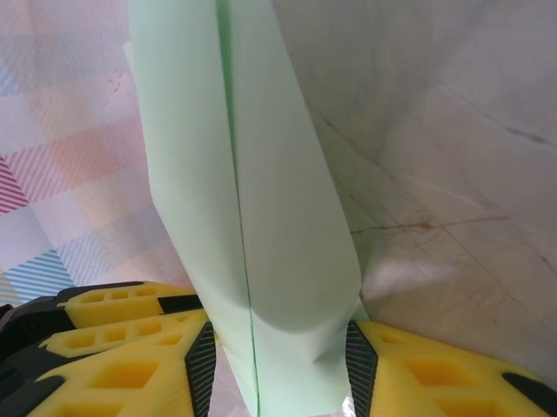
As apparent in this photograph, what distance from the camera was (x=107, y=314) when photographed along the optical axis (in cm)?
15.5

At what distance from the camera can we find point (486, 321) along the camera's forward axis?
0.066 meters

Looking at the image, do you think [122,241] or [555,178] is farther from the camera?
[122,241]

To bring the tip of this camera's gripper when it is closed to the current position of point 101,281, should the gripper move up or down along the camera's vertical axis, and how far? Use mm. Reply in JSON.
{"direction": "down", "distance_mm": 44}

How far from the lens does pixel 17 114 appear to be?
0.297m

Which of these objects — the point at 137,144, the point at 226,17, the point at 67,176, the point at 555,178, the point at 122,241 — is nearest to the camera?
the point at 555,178

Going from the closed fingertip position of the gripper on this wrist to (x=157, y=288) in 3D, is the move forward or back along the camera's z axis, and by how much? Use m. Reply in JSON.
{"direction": "forward", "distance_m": 0.077}

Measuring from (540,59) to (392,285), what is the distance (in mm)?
52

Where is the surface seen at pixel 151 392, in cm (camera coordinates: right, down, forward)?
(-2.1, 3.1, 5.8)

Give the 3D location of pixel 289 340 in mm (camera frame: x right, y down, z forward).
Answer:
(4, 34, 89)

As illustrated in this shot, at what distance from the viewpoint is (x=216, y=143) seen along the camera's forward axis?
7.8 cm

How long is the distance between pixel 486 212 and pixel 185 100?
66 mm

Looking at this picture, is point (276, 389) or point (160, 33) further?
point (276, 389)

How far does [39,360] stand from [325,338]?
0.320 ft

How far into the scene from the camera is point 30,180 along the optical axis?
42.8 centimetres

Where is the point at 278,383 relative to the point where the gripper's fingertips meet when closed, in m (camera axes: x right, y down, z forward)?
(0.000, 0.017, 0.010)

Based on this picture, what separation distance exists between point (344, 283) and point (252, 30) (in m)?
0.061

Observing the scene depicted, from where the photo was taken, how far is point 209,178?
0.081 m

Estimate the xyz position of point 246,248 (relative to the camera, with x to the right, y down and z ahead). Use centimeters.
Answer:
(-0.7, 0.9, 8.4)

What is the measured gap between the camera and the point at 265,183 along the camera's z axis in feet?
0.260

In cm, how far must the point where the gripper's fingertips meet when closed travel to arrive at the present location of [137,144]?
10.1

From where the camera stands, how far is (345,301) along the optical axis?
87 millimetres

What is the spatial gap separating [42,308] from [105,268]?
18.2 cm

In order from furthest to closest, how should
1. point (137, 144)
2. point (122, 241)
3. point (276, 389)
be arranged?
point (122, 241) > point (137, 144) > point (276, 389)

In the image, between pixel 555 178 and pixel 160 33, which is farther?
pixel 160 33

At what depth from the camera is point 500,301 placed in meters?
0.063

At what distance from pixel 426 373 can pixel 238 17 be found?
82 mm
